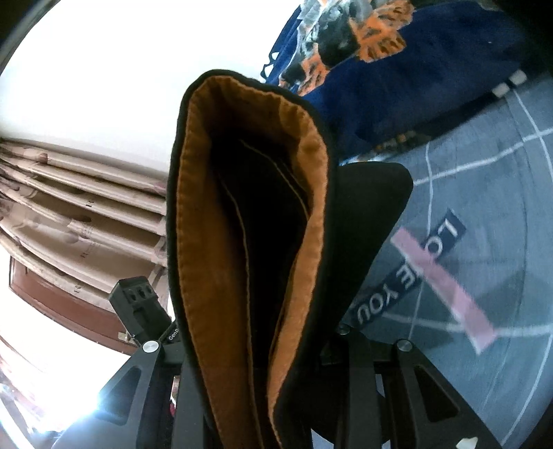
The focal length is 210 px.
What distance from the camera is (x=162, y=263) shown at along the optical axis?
877 millimetres

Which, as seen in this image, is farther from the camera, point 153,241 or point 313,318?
point 153,241

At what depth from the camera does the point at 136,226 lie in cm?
84.6

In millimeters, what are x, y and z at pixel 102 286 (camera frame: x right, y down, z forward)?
(-788, 232, 713)

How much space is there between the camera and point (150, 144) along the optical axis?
698mm

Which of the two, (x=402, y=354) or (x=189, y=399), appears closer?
(x=189, y=399)

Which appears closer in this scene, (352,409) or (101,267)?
(352,409)

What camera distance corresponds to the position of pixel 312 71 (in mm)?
209

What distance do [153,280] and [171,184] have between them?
1017 millimetres

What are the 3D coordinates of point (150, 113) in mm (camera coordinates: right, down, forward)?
(-404, -394, 515)

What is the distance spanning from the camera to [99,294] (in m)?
0.733

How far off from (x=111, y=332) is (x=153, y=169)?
88.3cm

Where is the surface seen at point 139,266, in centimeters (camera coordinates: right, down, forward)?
(-66.5, 15.0, 88.4)

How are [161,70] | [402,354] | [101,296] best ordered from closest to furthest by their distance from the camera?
1. [402,354]
2. [161,70]
3. [101,296]

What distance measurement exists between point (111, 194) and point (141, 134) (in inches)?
14.02

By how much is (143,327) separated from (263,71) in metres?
0.491

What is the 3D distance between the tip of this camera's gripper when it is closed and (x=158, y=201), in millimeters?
946

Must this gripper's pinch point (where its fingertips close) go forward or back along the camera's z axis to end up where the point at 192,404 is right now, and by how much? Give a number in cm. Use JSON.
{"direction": "back", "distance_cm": 8.5}

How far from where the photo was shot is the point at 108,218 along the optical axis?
78.0 cm

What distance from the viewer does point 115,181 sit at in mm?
804

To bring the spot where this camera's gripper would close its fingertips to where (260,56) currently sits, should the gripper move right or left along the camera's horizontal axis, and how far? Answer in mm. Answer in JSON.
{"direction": "left", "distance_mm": 32}

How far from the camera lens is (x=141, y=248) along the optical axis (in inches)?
32.52

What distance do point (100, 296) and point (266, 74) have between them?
109.6cm

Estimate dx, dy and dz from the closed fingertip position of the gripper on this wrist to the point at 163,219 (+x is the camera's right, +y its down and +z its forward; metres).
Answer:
(-0.524, -0.111, 0.764)

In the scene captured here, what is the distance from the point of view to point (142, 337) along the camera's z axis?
0.201 metres

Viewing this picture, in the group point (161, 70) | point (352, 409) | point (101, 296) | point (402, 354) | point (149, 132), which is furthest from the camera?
point (101, 296)

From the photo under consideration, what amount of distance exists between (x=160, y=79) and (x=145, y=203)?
60.4 centimetres
